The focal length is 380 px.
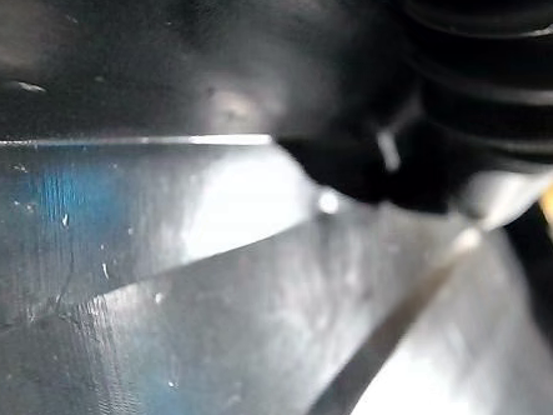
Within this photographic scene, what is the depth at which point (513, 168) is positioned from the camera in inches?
4.70

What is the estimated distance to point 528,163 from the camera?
0.113 m

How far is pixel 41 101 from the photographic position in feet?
0.290

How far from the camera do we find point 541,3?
0.055 metres

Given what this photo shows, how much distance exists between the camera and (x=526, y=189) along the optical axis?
0.378 feet

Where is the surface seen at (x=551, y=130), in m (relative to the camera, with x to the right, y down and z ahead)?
(0.069, -0.019, 0.105)

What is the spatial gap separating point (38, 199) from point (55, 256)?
1.3 cm

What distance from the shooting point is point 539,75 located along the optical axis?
89mm

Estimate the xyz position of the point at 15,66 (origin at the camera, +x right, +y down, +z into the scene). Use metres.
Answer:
(-0.062, -0.034, 0.087)

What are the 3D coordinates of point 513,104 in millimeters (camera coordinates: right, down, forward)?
(62, -27, 109)

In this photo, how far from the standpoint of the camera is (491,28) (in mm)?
74

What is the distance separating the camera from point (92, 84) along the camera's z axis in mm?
96

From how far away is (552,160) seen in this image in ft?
0.326
